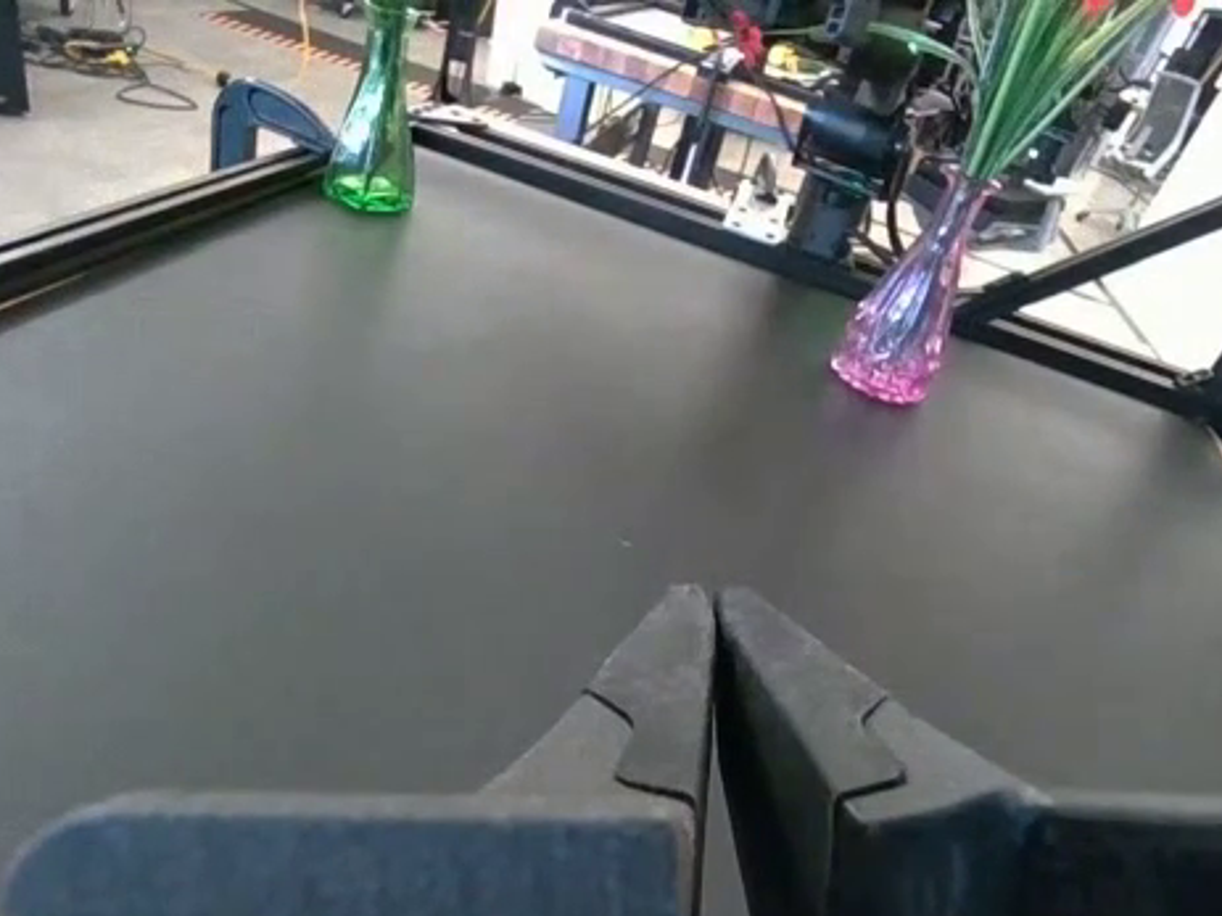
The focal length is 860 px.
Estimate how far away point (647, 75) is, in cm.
164.3
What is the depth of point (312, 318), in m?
0.450
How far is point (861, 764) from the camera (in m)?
0.063
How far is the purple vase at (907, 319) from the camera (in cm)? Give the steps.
Actual size ≈ 14.3 cm
Edges: (869, 397), (977, 179)
Apparent size = √((977 - 869)² + (397 - 179)²) = 243 px
Distance from the camera = focal length · actual size / apparent size = 860 · 14.3 / 243 = 50.6 cm
